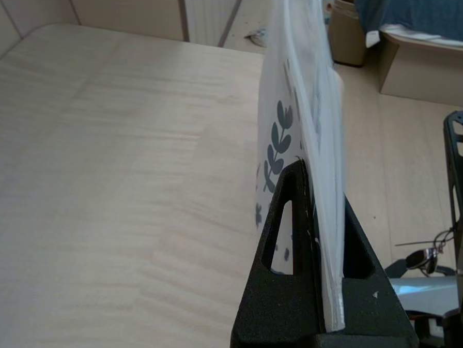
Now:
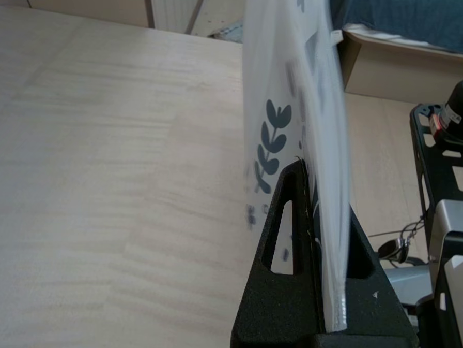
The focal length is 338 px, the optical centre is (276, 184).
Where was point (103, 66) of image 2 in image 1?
[140, 80]
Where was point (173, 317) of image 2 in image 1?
[194, 321]
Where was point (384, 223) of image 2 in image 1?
[416, 230]
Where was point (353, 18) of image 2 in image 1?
[390, 19]
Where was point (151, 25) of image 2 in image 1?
[186, 37]
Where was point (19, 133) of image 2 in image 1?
[66, 143]
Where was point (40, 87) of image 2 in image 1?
[84, 101]
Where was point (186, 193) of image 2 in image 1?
[211, 204]
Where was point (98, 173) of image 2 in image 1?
[133, 183]
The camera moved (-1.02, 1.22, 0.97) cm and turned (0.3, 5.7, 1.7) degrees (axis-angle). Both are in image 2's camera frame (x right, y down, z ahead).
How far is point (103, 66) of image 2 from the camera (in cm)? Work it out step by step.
In image 1: (140, 80)
Lens distortion: small
With the camera's turn undone = (140, 80) rotated by (-0.3, -5.7, -1.7) degrees = (96, 82)
Shift in y = 82 − 66 = 16 px
Pixels from centre = 82 − 184 = -102 px
Depth = (focal length × move down − pixels from centre × move ahead) ÷ shift = (338 × 1.22 − (-102) × 0.97) ÷ 16 = (412.36 − (-98.94)) ÷ 16 = 511.3 ÷ 16 = 32.0 cm
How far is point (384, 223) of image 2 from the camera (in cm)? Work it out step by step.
In image 1: (416, 230)
Lens distortion: small
With the camera's turn undone = (416, 230) rotated by (-0.3, -5.7, -1.7) degrees = (379, 227)
Shift in x = 379 − 384 = -5 px, too small to triangulate
Estimated depth ≈ 118.2 cm
